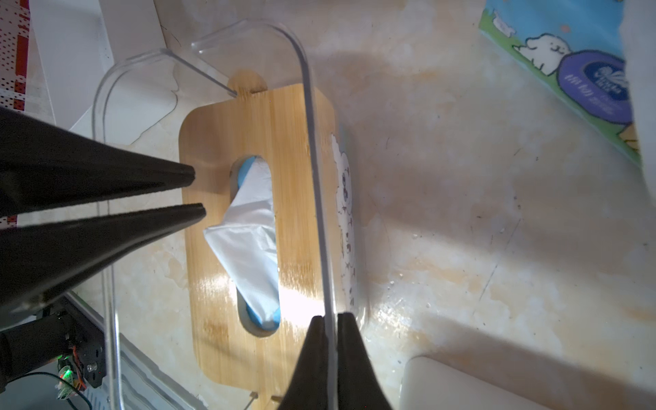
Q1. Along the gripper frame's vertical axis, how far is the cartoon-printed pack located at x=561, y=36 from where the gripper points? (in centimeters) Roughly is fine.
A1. up by 10 cm

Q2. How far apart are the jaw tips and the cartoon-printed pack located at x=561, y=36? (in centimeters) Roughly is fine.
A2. 16 cm

